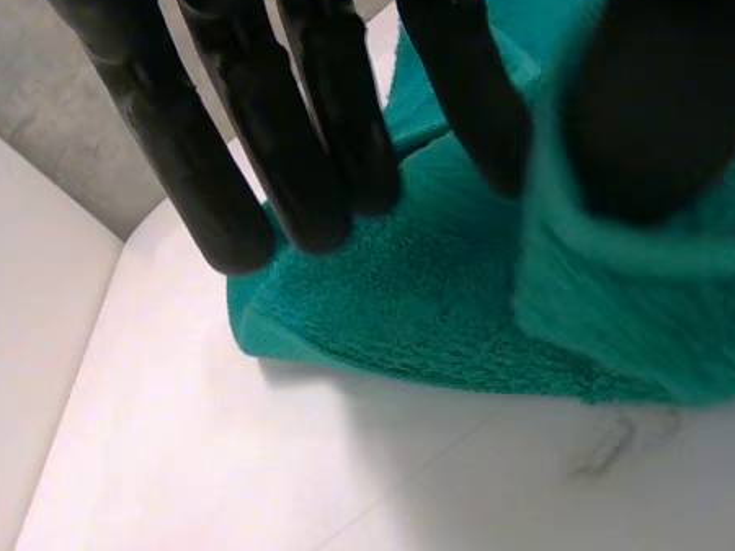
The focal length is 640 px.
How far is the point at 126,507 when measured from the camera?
0.287m

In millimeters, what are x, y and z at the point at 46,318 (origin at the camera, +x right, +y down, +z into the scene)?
(-244, 32, 505)

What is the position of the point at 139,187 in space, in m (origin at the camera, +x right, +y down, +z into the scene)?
(-0.231, -0.090, 0.668)

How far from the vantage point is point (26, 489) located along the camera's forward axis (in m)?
0.386

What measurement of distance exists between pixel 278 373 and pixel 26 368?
0.875 ft

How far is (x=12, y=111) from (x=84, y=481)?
0.422 meters

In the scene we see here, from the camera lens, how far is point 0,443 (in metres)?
0.394

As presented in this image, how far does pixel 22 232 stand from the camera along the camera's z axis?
0.551m

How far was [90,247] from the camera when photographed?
623mm

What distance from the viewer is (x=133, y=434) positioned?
336 millimetres

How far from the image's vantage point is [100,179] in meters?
0.658

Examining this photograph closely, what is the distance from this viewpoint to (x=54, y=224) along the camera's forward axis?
596mm

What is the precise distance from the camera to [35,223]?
0.574m

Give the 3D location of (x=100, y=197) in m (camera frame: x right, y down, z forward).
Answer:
(-0.269, -0.079, 0.665)
